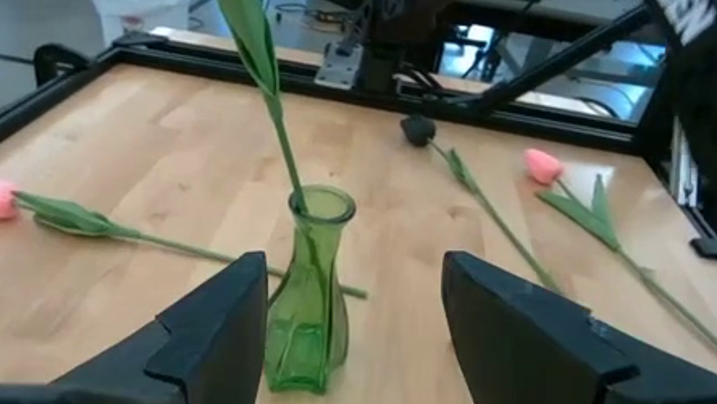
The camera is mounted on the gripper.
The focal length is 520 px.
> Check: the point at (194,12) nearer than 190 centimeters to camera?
no
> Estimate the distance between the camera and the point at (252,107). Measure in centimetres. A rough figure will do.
about 66 centimeters
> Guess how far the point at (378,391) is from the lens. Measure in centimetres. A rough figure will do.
about 34 centimeters
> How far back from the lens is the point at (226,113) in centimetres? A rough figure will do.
about 63 centimeters
